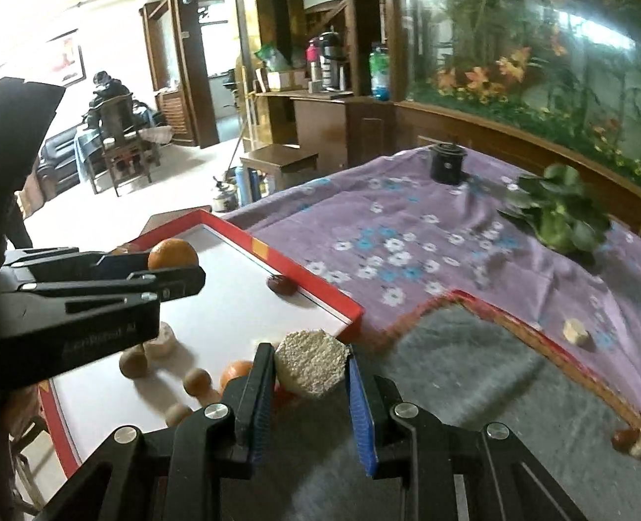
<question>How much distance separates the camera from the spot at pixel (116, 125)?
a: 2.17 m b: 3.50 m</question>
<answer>a: 2.17 m</answer>
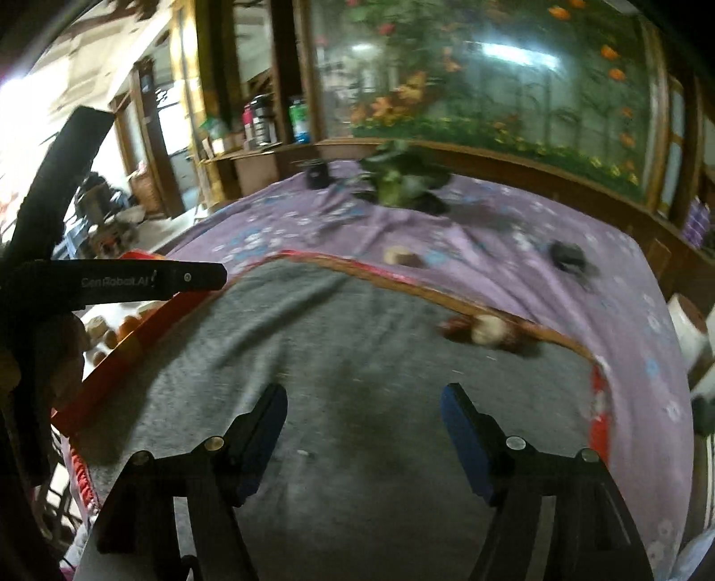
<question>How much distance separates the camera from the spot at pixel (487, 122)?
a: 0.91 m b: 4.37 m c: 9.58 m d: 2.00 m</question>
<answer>a: 0.91 m</answer>
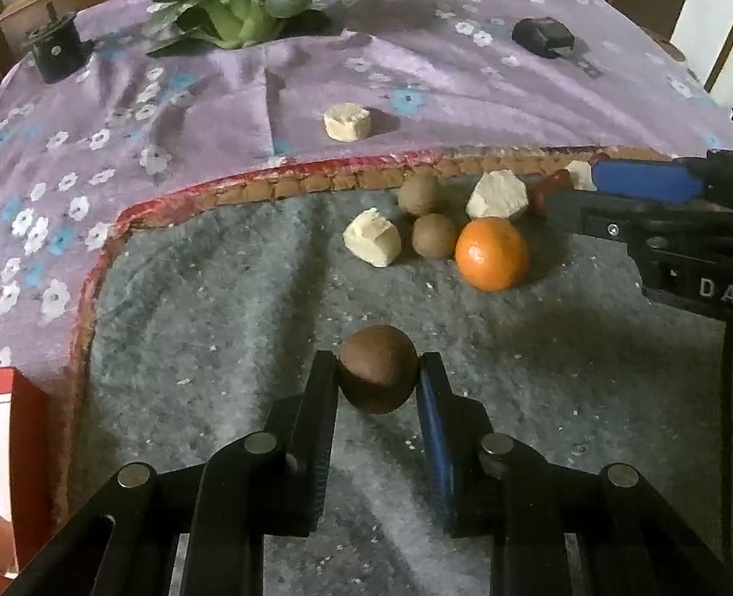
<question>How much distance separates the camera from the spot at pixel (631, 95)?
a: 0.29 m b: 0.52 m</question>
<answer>a: 0.29 m</answer>
